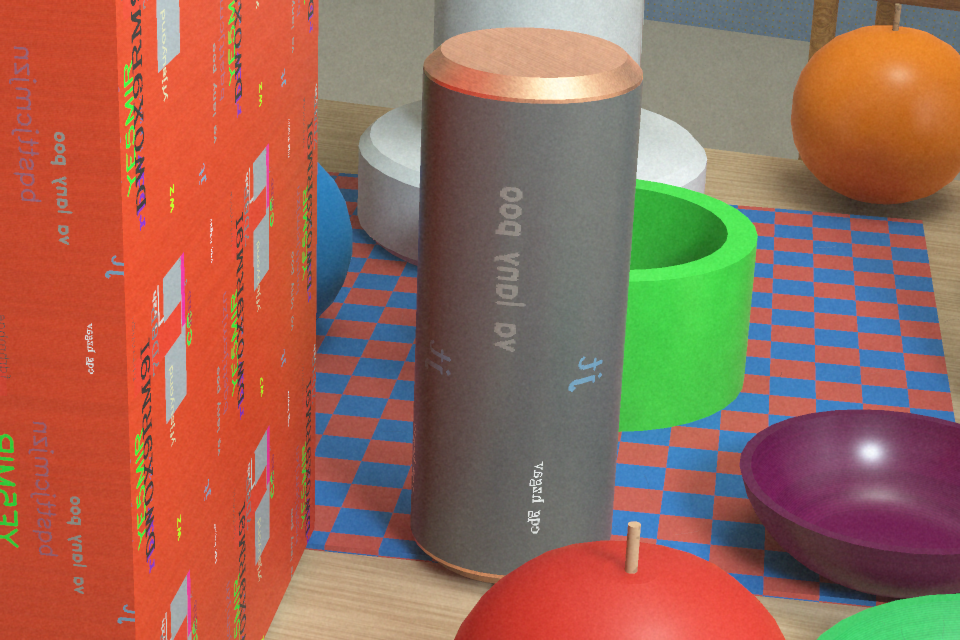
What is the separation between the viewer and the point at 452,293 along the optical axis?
50.2 cm

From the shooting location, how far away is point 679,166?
0.737 meters

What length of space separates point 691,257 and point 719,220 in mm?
23

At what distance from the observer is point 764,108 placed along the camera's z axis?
343.3cm

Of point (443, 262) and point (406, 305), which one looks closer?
point (443, 262)

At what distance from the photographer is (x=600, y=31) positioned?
0.715 meters

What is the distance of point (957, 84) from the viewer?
78.1 cm

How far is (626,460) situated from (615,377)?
8.3 cm

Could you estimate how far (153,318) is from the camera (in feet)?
1.239

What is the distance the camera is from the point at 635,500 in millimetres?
575

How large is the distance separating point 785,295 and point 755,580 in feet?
0.664

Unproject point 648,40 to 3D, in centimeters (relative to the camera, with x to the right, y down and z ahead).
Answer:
(30.9, -51.3, 380.5)

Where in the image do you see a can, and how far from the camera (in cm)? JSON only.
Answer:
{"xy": [521, 293], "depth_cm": 49.4}

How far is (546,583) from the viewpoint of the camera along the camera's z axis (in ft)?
1.325

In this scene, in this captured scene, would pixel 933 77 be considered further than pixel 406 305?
Yes

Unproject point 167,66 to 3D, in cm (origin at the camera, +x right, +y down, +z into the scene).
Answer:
(-5.6, -4.5, 37.2)

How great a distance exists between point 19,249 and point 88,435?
0.119ft

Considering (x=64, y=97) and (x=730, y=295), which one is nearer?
(x=64, y=97)
